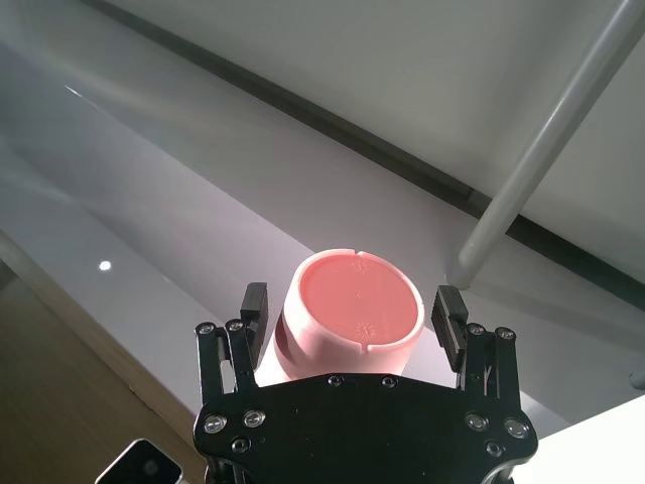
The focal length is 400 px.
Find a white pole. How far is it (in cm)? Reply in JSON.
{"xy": [621, 32], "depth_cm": 45.8}
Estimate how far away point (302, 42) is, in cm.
98.1
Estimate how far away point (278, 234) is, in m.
0.81
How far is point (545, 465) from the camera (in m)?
0.53
